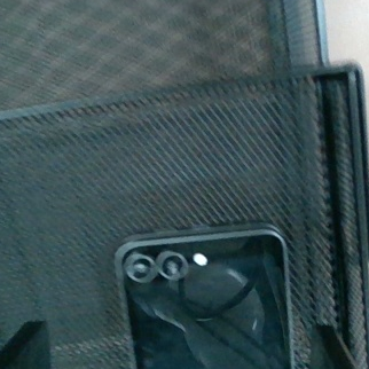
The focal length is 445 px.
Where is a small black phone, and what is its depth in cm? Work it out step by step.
Position in the image: (209, 320)
Endpoints: (130, 324), (287, 308)
Span in the image = √((287 − 130)² + (324 − 308)²) = 158 px
True span ≈ 6.8 cm
Depth = focal length × true span / span in the image = 445 × 6.8 / 158 = 19.2 cm
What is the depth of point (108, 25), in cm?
29.4
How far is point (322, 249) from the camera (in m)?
0.206
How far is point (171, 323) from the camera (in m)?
0.192
